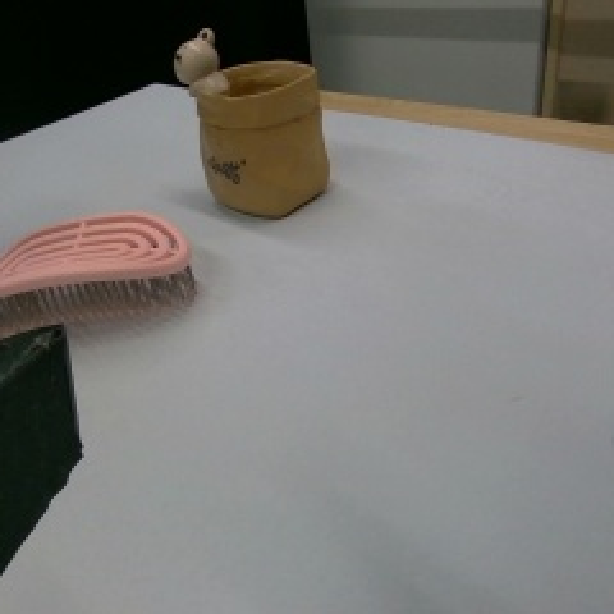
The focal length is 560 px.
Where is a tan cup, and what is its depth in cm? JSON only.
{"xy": [262, 121], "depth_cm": 31.0}
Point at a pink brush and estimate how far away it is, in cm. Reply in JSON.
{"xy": [98, 267], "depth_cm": 26.6}
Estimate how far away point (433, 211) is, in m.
0.325
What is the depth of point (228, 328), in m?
0.265
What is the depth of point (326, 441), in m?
0.202
